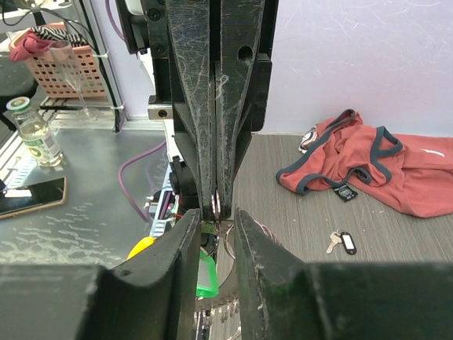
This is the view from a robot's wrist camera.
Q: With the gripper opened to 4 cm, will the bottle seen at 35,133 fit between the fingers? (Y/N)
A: N.
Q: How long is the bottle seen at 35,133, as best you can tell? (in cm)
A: About 17.1 cm.
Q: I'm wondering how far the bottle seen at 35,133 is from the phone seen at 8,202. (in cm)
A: roughly 16.4 cm
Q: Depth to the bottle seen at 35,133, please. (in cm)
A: 69.1 cm or so.
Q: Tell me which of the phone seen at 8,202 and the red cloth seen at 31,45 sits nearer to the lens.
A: Should be the phone.
